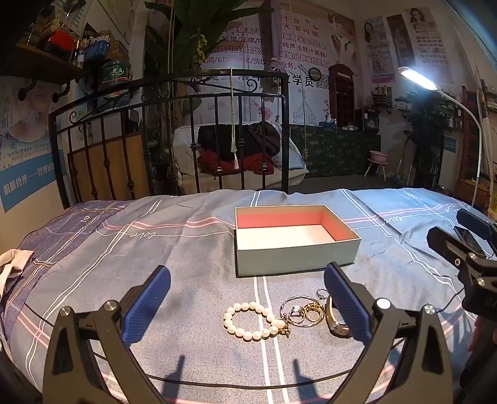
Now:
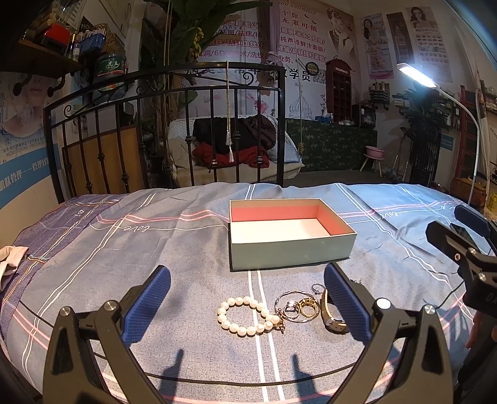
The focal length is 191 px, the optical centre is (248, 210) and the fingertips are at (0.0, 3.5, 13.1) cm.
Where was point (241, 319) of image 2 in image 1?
[247, 324]
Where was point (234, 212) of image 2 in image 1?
[239, 219]
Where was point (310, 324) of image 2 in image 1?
[314, 328]
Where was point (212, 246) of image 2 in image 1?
[218, 252]
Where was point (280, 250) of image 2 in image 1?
[285, 256]
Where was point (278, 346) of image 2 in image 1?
[283, 350]
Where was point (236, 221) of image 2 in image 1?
[242, 228]
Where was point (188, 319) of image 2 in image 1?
[194, 324]
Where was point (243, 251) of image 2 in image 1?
[248, 257]
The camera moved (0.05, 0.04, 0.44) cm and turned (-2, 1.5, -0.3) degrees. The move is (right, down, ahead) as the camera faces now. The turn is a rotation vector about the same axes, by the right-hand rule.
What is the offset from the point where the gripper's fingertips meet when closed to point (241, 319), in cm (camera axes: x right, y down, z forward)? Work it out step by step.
Same point in image 1: (247, 324)
Lens distortion: too large to triangulate
Depth by eye ≈ 18.6 cm
Right of the camera ≈ -0.7 cm
Down from the camera ≈ 12.0 cm
Offset = (right, down, depth) − fingertips = (-0.7, 12.0, 18.6) − (0.0, 3.5, 13.1) = (-0.7, 8.5, 5.5) cm
Between the fingers? no
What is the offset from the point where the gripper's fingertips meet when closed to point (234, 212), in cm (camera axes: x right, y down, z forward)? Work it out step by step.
Same point in image 1: (239, 219)
Lens distortion: small
Corrected for the turn = (239, 219) rotated by (2, -1.5, 0.3) degrees = (234, 212)
Shift in x = 234 − 234 = 0 px, too small to triangulate
Depth by eye ≈ 38.6 cm
Right of the camera = (x − centre x) × depth / focal length = (234 − 248) × 38.6 / 191 = -2.8 cm
Down from the camera = (y − centre y) × depth / focal length = (212 − 210) × 38.6 / 191 = 0.4 cm
Offset = (right, down, depth) − fingertips = (-2.8, 0.4, 38.6) − (0.0, 3.5, 13.1) = (-2.8, -3.1, 25.5) cm
Between the fingers? no
